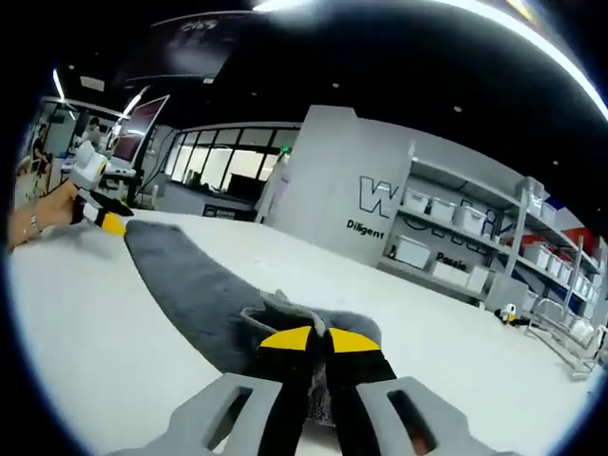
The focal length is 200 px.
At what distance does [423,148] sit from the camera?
2338mm

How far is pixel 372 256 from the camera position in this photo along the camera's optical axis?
2.574m

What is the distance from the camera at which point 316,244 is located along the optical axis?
9.270ft

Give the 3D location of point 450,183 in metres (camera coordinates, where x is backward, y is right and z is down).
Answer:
(-1.999, 1.664, -0.653)

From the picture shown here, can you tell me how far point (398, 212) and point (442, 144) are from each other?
1.260 m

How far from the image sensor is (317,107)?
2747mm

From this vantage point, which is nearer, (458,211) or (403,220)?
(458,211)

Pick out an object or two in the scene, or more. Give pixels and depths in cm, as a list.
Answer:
- strip (180, 272): 27.3 cm

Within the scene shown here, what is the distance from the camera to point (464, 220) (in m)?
1.631

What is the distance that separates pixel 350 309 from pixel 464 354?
274 mm

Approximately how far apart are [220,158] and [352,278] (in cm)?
492.2

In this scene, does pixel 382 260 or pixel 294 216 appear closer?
pixel 382 260

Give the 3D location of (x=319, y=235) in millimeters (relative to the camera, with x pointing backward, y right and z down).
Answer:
(-2814, 66, -27)

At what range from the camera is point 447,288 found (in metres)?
2.115

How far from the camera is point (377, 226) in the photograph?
2558mm

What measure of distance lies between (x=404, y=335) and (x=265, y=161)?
412.3 cm

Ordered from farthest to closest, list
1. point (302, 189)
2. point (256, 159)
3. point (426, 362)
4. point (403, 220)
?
point (256, 159)
point (302, 189)
point (403, 220)
point (426, 362)

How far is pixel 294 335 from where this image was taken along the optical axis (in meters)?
0.095
